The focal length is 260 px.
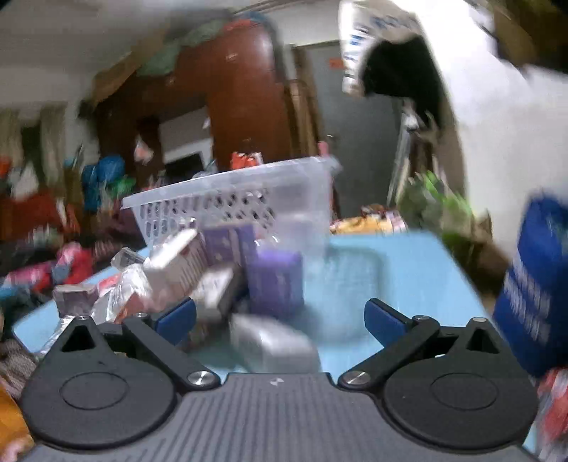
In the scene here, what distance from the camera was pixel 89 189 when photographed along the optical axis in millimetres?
2735

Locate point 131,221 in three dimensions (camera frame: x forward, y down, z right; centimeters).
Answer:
(103.1, -7.1, -65.6)

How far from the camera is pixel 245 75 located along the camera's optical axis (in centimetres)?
224.8

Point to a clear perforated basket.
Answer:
(235,199)

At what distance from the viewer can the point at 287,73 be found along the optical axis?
2566mm

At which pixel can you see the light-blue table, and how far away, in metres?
(407, 269), 0.262 metres

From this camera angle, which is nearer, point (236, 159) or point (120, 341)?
point (120, 341)

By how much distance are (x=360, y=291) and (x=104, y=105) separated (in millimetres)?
4073

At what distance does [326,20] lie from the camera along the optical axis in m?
2.287

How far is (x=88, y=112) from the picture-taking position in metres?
2.888

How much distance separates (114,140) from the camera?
2898mm

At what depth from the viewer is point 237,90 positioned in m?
2.316

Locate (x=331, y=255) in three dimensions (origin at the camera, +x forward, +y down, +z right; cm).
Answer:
(34.2, 2.3, 6.6)

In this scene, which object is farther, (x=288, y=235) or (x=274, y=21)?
(x=274, y=21)

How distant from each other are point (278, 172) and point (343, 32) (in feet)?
4.131

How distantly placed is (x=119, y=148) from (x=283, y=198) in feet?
11.774

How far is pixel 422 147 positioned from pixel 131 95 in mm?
3271

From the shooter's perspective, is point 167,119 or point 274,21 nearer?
point 274,21

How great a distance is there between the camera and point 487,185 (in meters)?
0.733
